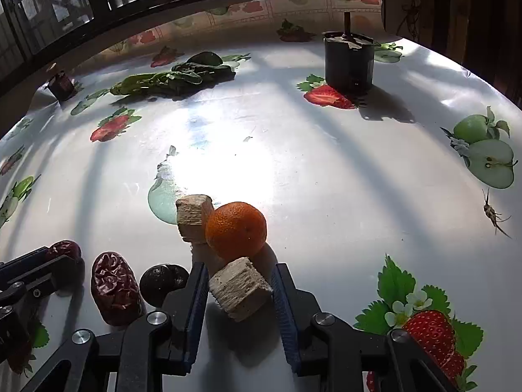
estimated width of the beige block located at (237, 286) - 0.9 inches
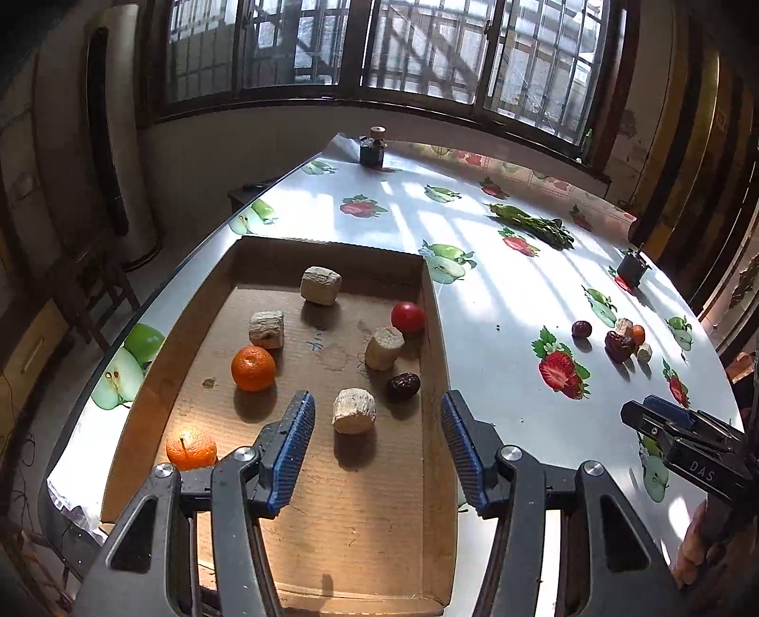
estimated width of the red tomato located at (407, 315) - 1.1 inches
